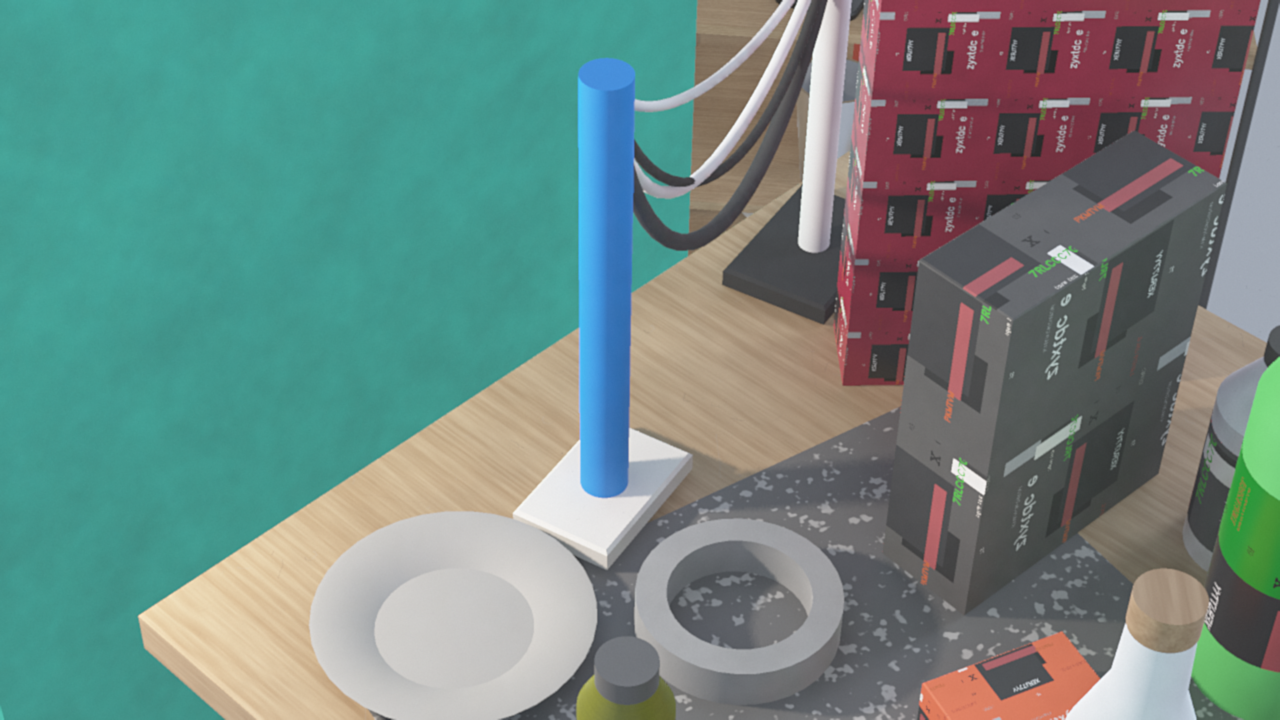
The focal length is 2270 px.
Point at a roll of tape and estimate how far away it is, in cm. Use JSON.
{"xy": [740, 666], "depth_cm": 113.7}
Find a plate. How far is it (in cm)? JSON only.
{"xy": [453, 618], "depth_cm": 118.5}
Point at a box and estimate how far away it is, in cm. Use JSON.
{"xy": [1046, 366], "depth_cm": 110.8}
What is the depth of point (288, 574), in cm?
121.3
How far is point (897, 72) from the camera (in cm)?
118.2
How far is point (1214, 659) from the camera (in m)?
1.141
